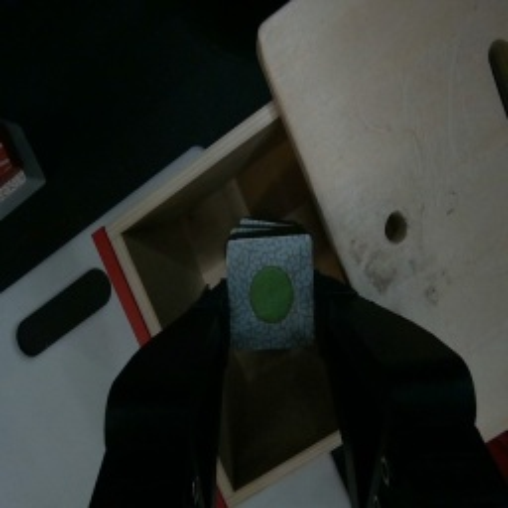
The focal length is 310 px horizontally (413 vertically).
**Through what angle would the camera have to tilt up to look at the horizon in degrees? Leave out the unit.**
84

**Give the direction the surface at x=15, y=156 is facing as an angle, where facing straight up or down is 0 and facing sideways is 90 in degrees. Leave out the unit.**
89

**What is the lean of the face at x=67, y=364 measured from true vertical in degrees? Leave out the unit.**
90

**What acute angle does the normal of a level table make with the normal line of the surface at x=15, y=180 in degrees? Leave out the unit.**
58

